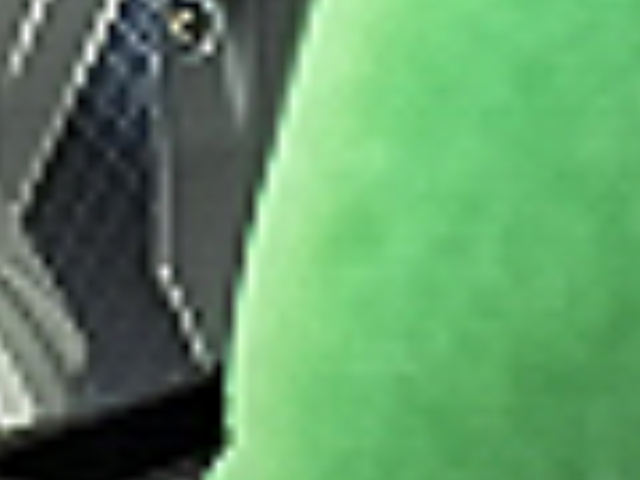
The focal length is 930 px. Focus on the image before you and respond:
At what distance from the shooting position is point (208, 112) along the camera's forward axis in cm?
73.0

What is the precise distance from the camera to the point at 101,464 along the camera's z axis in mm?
377

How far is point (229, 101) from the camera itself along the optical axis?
714mm

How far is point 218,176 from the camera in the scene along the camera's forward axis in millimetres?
726

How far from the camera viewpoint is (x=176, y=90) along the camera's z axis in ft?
2.426

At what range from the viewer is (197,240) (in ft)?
2.446

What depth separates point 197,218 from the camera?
2.442 ft

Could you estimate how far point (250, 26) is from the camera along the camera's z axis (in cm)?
69.6
